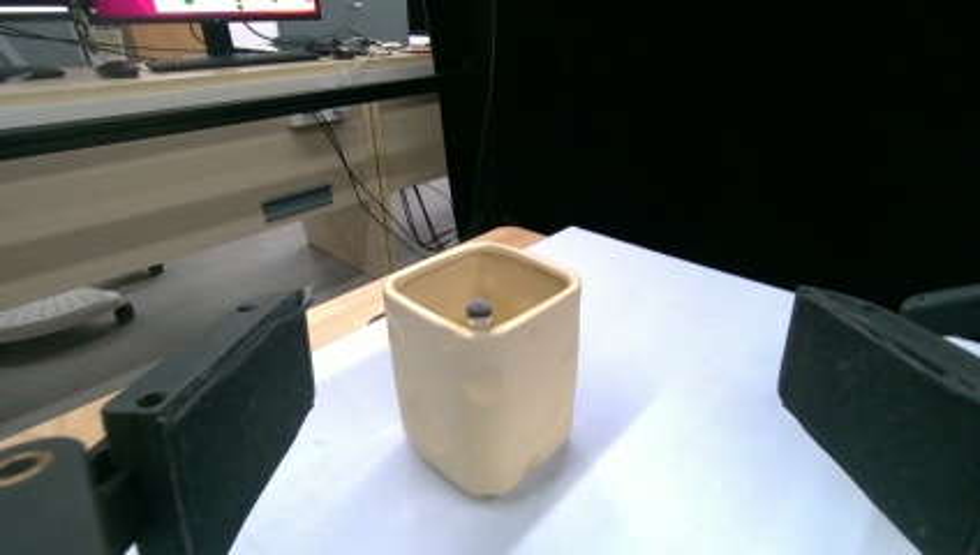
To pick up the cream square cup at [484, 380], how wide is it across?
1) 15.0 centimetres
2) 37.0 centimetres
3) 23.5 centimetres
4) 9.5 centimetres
4) 9.5 centimetres
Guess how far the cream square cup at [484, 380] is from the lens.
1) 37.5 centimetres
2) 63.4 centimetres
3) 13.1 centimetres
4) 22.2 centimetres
4) 22.2 centimetres
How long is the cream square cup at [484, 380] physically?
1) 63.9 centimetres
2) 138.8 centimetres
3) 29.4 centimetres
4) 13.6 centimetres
4) 13.6 centimetres
